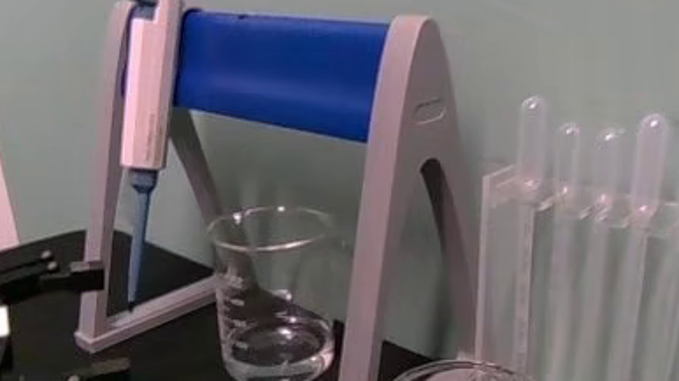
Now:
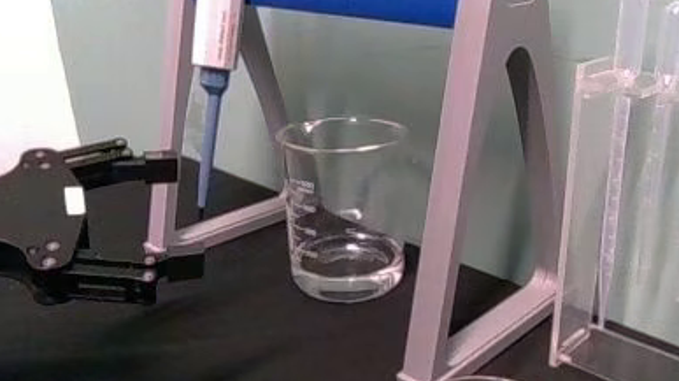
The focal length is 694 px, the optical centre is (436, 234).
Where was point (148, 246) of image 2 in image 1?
[78, 336]
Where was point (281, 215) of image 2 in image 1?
[211, 297]
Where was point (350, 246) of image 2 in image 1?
[281, 331]
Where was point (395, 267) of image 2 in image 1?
[325, 350]
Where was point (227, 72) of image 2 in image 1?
[155, 172]
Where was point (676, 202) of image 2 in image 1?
[583, 293]
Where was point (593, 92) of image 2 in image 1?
[500, 201]
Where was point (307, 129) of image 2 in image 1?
[237, 219]
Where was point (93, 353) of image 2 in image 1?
out of view
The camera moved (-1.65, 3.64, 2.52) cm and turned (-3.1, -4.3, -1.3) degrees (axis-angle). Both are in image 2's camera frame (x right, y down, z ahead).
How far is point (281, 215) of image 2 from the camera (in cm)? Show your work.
Same point in image 1: (211, 297)
Lens distortion: small
With the camera's turn undone = (211, 297) rotated by (3.1, 4.3, 1.3) degrees = (267, 254)
Disparity in y = 254 − 215 = 39 px
Pixels from centre = 254 − 234 = 20 px
Depth = (focal length × move down − pixels from centre × move ahead) ÷ disparity = (694 × 3.64 − 20 × 2.52) ÷ 39 = (2526.16 − 50.4) ÷ 39 = 2475.76 ÷ 39 = 63.5 cm
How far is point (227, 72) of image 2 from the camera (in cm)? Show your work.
Same point in image 1: (155, 172)
Lens distortion: small
With the camera's turn undone = (155, 172) rotated by (3.1, 4.3, 1.3) degrees = (214, 130)
Disparity in y = 130 − 72 = 58 px
Pixels from centre = 130 − 234 = -104 px
Depth = (focal length × move down − pixels from centre × move ahead) ÷ disparity = (694 × 3.64 − (-104) × 2.52) ÷ 58 = (2526.16 − (-262.08)) ÷ 58 = 2788.24 ÷ 58 = 48.1 cm
